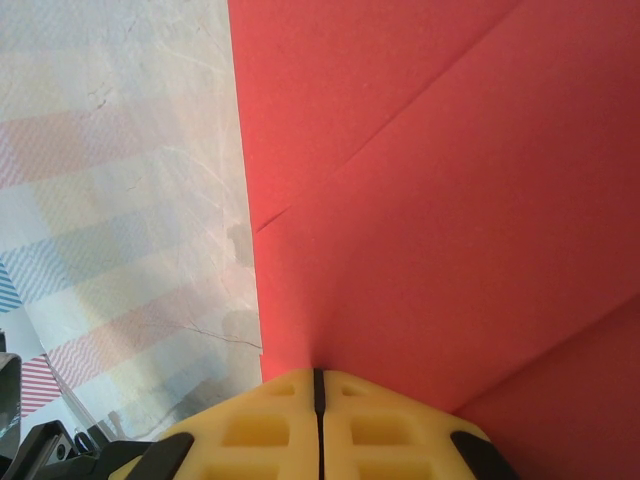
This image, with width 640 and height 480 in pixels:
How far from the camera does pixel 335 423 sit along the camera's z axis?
0.214 ft

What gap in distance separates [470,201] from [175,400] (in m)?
0.18

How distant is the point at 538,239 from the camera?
4.9 centimetres

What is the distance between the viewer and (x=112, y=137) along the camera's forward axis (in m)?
0.13

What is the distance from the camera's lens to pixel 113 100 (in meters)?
0.12

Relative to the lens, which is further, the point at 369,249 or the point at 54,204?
the point at 54,204

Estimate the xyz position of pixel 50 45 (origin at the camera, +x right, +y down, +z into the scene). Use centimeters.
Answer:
(-9.0, -6.7, 13.3)

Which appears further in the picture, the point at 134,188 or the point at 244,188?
the point at 134,188

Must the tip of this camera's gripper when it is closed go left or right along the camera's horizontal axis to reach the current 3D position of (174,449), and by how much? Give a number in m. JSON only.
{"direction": "left", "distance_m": 0.023}

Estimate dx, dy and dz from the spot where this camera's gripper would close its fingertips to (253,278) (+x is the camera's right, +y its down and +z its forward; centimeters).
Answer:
(-1.7, -2.6, 0.6)

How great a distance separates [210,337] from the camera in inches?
5.18

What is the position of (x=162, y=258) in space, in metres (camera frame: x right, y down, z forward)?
(-0.052, 0.006, 0.135)

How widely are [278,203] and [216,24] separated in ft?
0.12

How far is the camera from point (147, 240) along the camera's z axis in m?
0.14

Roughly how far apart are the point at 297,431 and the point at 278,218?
0.132 ft

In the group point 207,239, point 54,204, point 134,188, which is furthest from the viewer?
point 54,204

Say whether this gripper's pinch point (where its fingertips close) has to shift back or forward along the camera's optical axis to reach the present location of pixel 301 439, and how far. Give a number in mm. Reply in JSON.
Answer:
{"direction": "back", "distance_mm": 32}

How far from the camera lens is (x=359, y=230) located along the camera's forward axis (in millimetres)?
68

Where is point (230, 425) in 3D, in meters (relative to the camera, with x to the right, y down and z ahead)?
(-0.015, 0.032, 0.067)

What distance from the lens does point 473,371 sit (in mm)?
63

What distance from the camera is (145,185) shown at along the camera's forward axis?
122 mm

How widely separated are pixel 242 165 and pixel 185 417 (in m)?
0.15

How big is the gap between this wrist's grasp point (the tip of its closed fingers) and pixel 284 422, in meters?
0.03

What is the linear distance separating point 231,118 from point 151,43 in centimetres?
3.1

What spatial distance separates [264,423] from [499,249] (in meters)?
0.05

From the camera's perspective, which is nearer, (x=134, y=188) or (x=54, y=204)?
(x=134, y=188)

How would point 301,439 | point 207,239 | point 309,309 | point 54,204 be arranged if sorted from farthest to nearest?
point 54,204 > point 207,239 > point 309,309 > point 301,439
